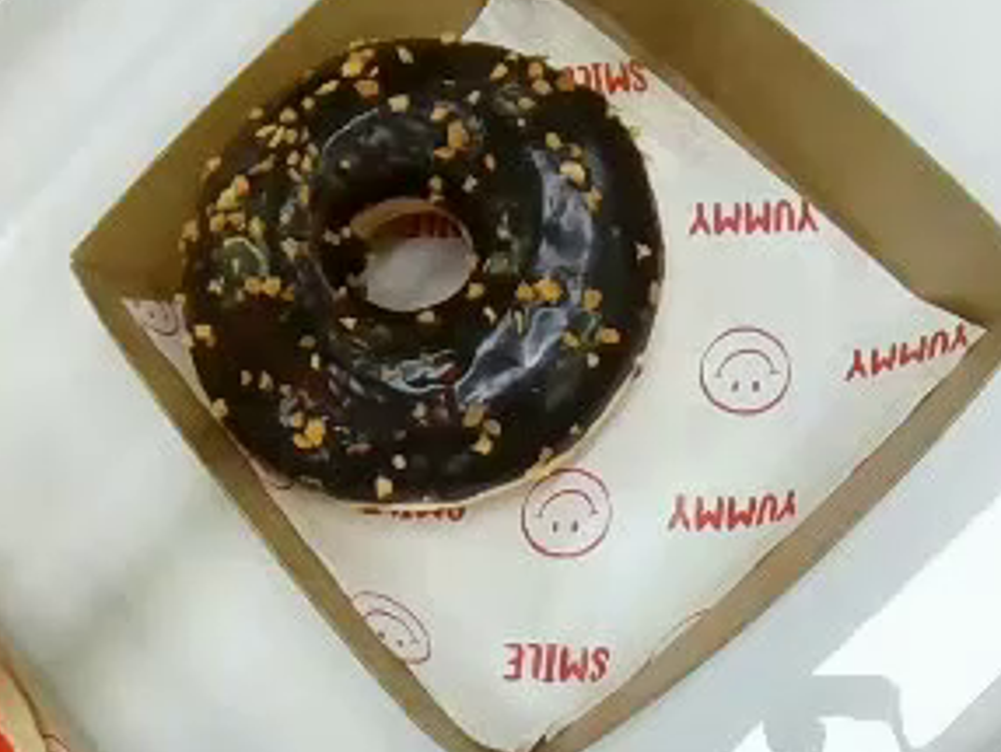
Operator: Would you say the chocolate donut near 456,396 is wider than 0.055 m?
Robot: Yes
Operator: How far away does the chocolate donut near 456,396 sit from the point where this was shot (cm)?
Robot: Around 22.2 cm.
